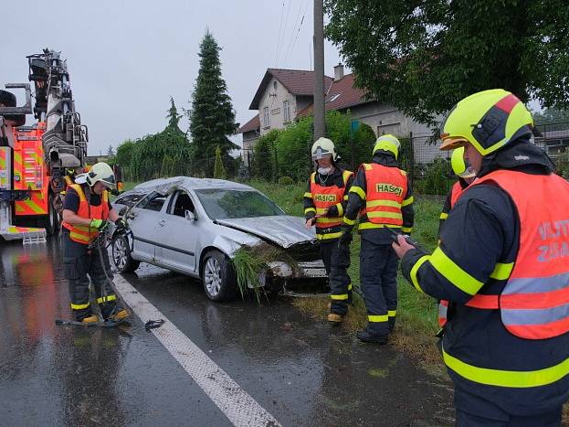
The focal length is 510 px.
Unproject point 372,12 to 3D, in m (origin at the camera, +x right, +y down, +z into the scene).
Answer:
(1.96, -4.49, 11.48)

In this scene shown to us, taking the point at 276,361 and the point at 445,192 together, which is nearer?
the point at 276,361

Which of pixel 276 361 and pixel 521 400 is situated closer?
pixel 521 400

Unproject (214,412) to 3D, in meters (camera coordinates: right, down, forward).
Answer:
(-0.48, 1.35, 3.47)

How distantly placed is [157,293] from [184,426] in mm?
3727

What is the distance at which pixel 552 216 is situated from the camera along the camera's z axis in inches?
74.7

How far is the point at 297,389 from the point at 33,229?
31.5ft

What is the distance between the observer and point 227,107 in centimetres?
3535

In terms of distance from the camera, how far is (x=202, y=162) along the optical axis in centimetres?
2826

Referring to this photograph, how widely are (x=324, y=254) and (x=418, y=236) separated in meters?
3.18

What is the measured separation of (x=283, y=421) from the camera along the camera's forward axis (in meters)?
3.36

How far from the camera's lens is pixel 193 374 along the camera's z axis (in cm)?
414

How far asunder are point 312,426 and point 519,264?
6.46 ft

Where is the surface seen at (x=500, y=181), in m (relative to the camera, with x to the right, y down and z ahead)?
(0.80, -0.12, 1.91)

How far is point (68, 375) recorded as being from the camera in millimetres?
4161

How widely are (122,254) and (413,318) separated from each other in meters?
4.81

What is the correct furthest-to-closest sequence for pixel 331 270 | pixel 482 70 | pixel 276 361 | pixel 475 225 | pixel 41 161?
pixel 41 161 → pixel 482 70 → pixel 331 270 → pixel 276 361 → pixel 475 225

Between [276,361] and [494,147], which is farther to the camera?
[276,361]

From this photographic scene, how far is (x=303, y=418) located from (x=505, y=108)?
7.80 ft

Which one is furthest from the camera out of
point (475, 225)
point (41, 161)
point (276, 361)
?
point (41, 161)

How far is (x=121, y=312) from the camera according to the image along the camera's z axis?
5567 mm

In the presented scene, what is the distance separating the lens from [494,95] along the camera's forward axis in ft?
6.64

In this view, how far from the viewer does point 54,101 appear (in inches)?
441
